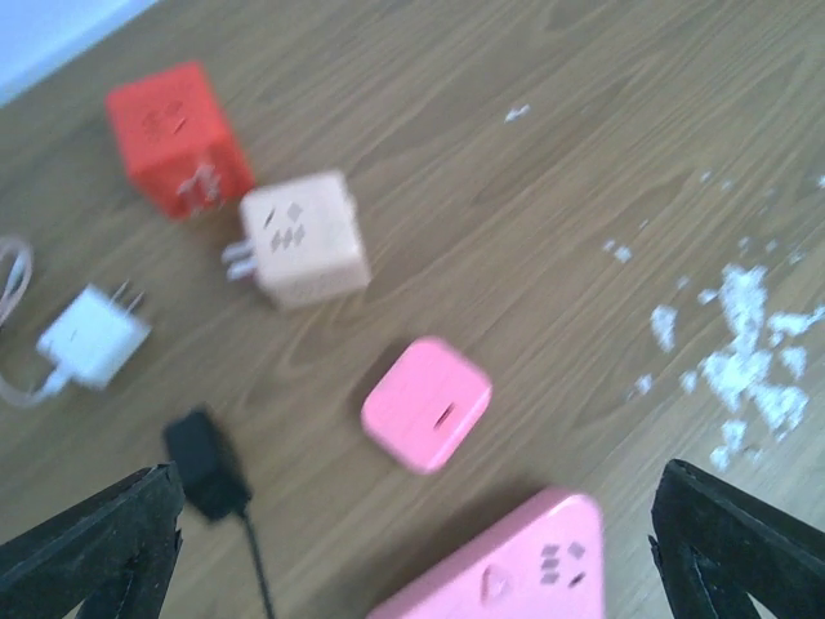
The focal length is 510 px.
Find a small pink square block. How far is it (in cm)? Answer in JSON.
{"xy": [426, 402], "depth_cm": 28.7}
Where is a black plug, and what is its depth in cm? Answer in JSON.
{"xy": [204, 462], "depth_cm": 24.5}
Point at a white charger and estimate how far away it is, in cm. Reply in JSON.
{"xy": [90, 338], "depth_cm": 28.8}
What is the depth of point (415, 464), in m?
0.28
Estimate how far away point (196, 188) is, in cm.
31.4
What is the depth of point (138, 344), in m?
0.31
